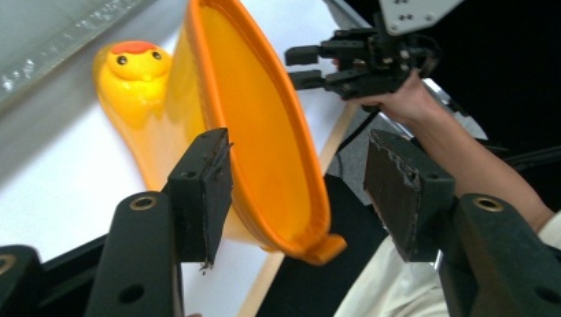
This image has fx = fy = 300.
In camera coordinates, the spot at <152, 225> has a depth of 0.065 m.
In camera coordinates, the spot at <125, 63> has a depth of 0.250 m.
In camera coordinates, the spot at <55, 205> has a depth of 0.246 m.
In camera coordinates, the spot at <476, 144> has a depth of 0.391 m.
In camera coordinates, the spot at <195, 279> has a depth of 0.280 m.
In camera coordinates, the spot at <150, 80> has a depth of 0.257 m.
